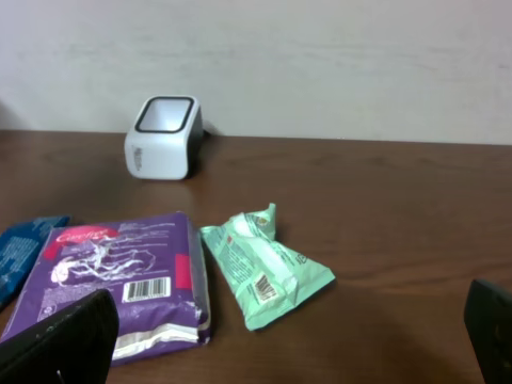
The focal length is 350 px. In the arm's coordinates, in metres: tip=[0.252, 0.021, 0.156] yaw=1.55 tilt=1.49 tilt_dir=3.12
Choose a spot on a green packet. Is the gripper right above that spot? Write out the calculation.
Green packet: at (273, 277)
Spot straight below the gripper: below the image
Offset right in the image ≈ -0.011 m
Offset up in the image ≈ 0.148 m
Image right, in the arm's axes = (cos(yaw), sin(yaw)) = (cos(1.55), sin(1.55)) = (0.021, 1.000)
Image up, in the arm's axes = (-sin(yaw), cos(yaw)) = (-1.000, 0.021)
Move = offset right × image right + offset up × image up = -0.011 × (0.021, 1.000) + 0.148 × (-1.000, 0.021) = (-0.148, -0.008) m
Target = tip + move = (0.252, 0.021) + (-0.148, -0.008) = (0.104, 0.013) m
Distance to move = √((-0.148)² + (-0.008)²) = 0.148 m
Lined up (within 0.02 m)? 0.148 ≥ 0.02, so no
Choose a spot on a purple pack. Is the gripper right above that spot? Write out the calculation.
Purple pack: at (136, 257)
Spot straight below the gripper: below the image
Offset right in the image ≈ -0.117 m
Offset up in the image ≈ 0.141 m
Image right, in the arm's axes = (cos(yaw), sin(yaw)) = (cos(1.55), sin(1.55)) = (0.021, 1.000)
Image up, in the arm's axes = (-sin(yaw), cos(yaw)) = (-1.000, 0.021)
Move = offset right × image right + offset up × image up = -0.117 × (0.021, 1.000) + 0.141 × (-1.000, 0.021) = (-0.143, -0.114) m
Target = tip + move = (0.252, 0.021) + (-0.143, -0.114) = (0.109, -0.093) m
Distance to move = √((-0.143)² + (-0.114)²) = 0.183 m
Lined up (within 0.02 m)? 0.183 ≥ 0.02, so no
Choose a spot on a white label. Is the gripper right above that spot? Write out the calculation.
White label: at (153, 288)
Spot straight below the gripper: below the image
Offset right in the image ≈ -0.094 m
Offset up in the image ≈ 0.112 m
Image right, in the arm's axes = (cos(yaw), sin(yaw)) = (cos(1.55), sin(1.55)) = (0.021, 1.000)
Image up, in the arm's axes = (-sin(yaw), cos(yaw)) = (-1.000, 0.021)
Move = offset right × image right + offset up × image up = -0.094 × (0.021, 1.000) + 0.112 × (-1.000, 0.021) = (-0.114, -0.092) m
Target = tip + move = (0.252, 0.021) + (-0.114, -0.092) = (0.138, -0.071) m
Distance to move = √((-0.114)² + (-0.092)²) = 0.146 m
Lined up (within 0.02 m)? 0.146 ≥ 0.02, so no
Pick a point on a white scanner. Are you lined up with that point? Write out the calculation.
White scanner: at (164, 137)
Spot straight below the gripper: below the image
Offset right in the image ≈ -0.164 m
Offset up in the image ≈ 0.370 m
Image right, in the arm's axes = (cos(yaw), sin(yaw)) = (cos(1.55), sin(1.55)) = (0.021, 1.000)
Image up, in the arm's axes = (-sin(yaw), cos(yaw)) = (-1.000, 0.021)
Move = offset right × image right + offset up × image up = -0.164 × (0.021, 1.000) + 0.370 × (-1.000, 0.021) = (-0.373, -0.156) m
Target = tip + move = (0.252, 0.021) + (-0.373, -0.156) = (-0.121, -0.135) m
Distance to move = √((-0.373)² + (-0.156)²) = 0.404 m
Lined up (within 0.02 m)? 0.404 ≥ 0.02, so no
